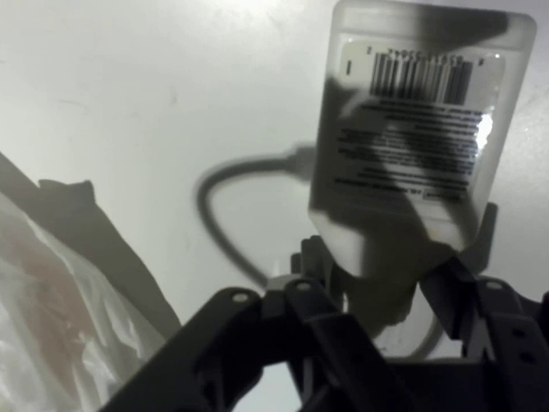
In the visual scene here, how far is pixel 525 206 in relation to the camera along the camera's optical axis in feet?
0.515

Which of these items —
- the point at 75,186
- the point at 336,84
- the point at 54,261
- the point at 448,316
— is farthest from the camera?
the point at 75,186

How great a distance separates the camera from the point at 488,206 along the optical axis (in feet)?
0.524

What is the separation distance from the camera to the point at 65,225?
199mm

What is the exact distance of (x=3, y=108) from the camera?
185 mm

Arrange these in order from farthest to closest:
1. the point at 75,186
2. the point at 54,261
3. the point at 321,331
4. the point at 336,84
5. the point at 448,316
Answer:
1. the point at 75,186
2. the point at 54,261
3. the point at 448,316
4. the point at 336,84
5. the point at 321,331

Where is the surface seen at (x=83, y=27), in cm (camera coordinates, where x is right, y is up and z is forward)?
(-7.3, 6.9, 16.7)

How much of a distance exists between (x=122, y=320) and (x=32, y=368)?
0.036 metres

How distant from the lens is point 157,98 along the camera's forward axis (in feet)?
0.560

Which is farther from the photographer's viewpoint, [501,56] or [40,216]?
[40,216]

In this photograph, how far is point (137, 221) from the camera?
191 mm

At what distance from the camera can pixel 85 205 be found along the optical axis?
19.3 cm

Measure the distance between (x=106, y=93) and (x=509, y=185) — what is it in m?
0.163

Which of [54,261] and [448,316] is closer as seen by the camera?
[448,316]

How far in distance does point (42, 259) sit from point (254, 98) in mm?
99

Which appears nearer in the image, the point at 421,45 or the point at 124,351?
the point at 421,45

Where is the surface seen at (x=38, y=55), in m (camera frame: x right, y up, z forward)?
(-0.094, 0.060, 0.174)

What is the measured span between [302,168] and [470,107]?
2.85 inches

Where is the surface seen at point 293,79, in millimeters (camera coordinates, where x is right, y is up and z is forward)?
(7, 48, 158)

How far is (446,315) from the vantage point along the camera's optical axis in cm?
13.8

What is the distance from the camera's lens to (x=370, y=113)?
0.117m

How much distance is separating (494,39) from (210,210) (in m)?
0.123

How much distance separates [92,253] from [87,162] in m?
0.044
